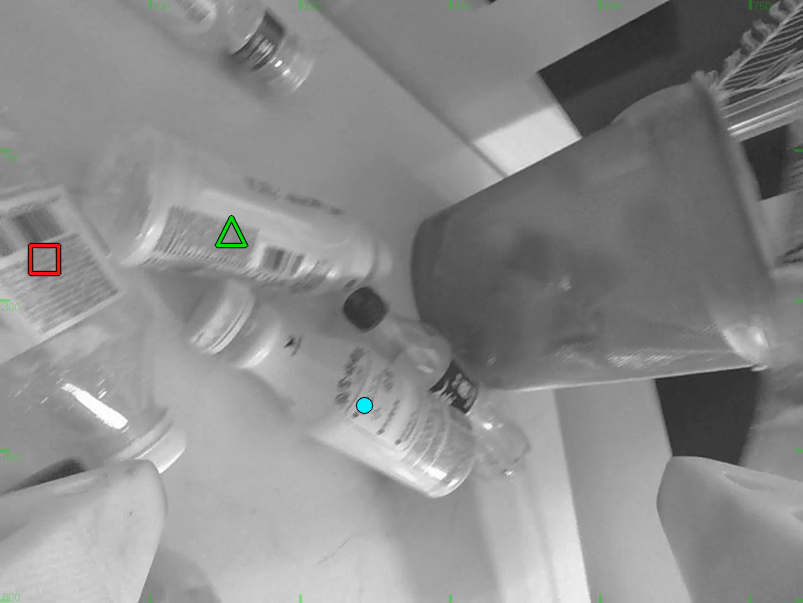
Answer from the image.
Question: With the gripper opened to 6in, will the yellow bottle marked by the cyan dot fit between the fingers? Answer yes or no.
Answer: yes

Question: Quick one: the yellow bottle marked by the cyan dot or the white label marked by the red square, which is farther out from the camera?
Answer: the yellow bottle

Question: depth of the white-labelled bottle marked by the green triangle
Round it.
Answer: ~10in

